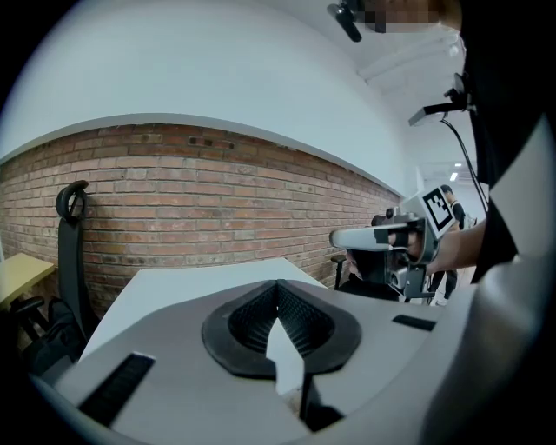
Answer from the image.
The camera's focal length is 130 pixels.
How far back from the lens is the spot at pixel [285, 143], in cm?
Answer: 65.6 cm.
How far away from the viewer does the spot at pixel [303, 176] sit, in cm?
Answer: 81.8 cm.
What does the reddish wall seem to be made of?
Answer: It seems to be made of bricks.
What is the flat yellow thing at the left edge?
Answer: It looks like the corner of a table or desk.
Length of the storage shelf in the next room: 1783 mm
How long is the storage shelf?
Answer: 1783 mm
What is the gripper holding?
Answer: The gripper doesn't appear to be holding anything.
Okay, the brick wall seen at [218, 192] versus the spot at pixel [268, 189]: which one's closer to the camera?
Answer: The brick wall seen at [218, 192].
